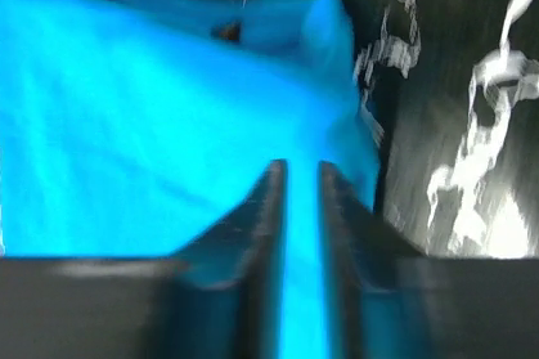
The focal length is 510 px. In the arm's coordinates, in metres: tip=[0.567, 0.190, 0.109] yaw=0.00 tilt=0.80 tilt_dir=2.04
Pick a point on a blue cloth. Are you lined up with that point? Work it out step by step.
Blue cloth: at (142, 124)
Where the gripper would land if lowered vertically: (388, 117)
Offset right in the picture ≈ -0.117 m
Offset up in the picture ≈ -0.007 m
Picture right, in the arm's axes = (cos(yaw), sin(yaw)) = (cos(0.00), sin(0.00)) = (1.000, 0.000)
Picture up, in the arm's axes = (-sin(yaw), cos(yaw)) = (0.000, 1.000)
Move = offset right * picture right + offset up * picture up = -0.117 * (1.000, 0.000) + (-0.007) * (0.000, 1.000) = (-0.117, -0.007) m
New position = tip + move = (0.567, 0.190) + (-0.117, -0.007) = (0.450, 0.183) m
Length of the move = sqrt((-0.117)^2 + (-0.007)^2) = 0.117 m
Lined up (within 0.02 m)? 0.117 >= 0.02, so no
